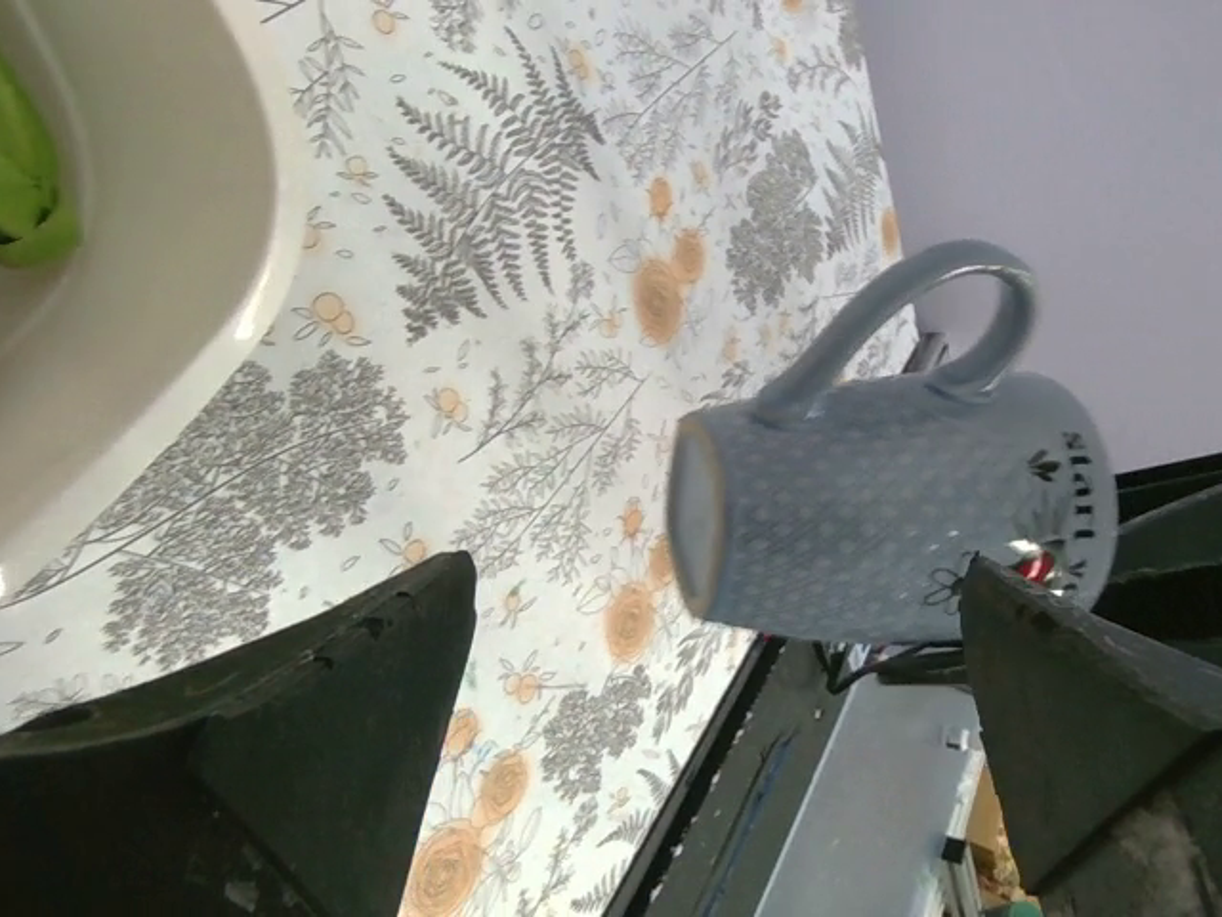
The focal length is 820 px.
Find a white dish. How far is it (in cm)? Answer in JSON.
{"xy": [107, 339], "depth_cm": 18.2}
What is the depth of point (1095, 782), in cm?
9.3
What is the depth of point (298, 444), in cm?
27.5
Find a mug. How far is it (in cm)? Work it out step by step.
Pixel: (850, 486)
Edges: (666, 511), (1084, 408)
Size in pixels = sqrt((1084 - 666)**2 + (511 - 408)**2) = 431 px
Physical size ~ 9.7 cm
Distance from the camera = focal length * physical size / size in pixels = 820 * 9.7 / 431 = 18.5 cm
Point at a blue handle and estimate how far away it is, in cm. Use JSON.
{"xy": [787, 400], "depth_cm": 17.2}
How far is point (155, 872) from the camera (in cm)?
6.7
